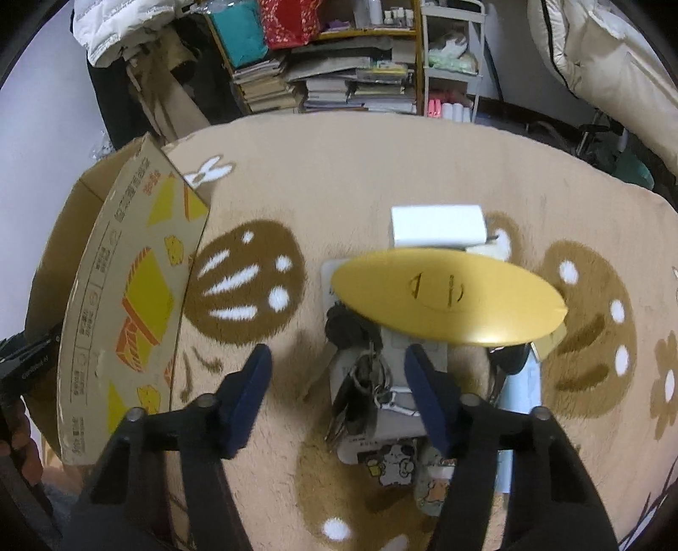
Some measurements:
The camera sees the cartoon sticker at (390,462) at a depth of 128 mm.
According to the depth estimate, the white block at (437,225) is 154 mm from the camera.
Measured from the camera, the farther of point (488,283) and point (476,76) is point (476,76).
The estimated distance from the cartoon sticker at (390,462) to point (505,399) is 81 mm.
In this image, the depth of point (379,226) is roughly 210 mm.
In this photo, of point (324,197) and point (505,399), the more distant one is point (324,197).
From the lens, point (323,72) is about 705 mm away.
